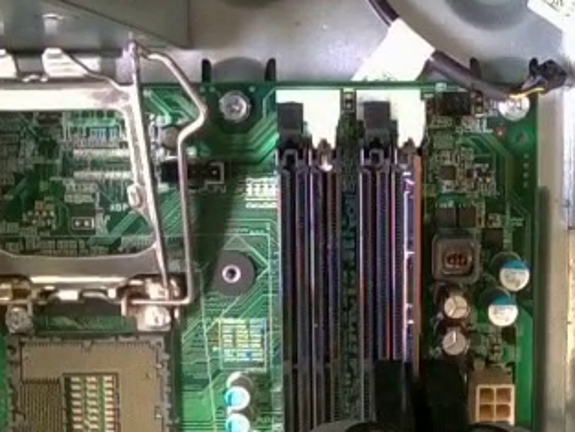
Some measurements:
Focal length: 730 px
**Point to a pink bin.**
I don't see the pink bin anywhere in the frame.

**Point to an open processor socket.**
(x=81, y=405)

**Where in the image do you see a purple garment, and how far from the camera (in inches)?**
I can't find the purple garment in this picture.

